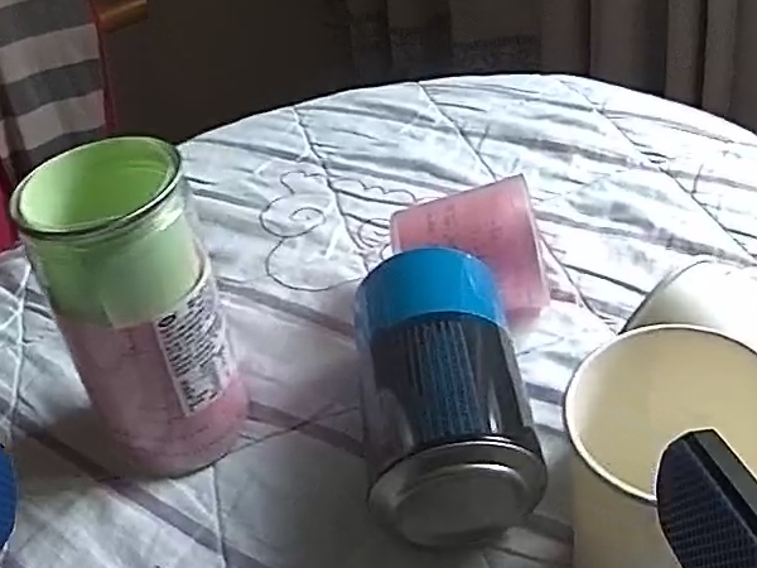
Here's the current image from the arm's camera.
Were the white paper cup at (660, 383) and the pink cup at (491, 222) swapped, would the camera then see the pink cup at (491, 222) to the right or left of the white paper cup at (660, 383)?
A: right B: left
A: right
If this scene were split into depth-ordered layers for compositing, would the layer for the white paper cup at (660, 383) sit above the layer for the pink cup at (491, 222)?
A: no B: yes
B: yes
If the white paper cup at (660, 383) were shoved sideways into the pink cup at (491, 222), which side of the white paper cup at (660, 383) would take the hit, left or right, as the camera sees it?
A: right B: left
B: left
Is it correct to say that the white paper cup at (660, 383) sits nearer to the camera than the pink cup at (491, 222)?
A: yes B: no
A: yes
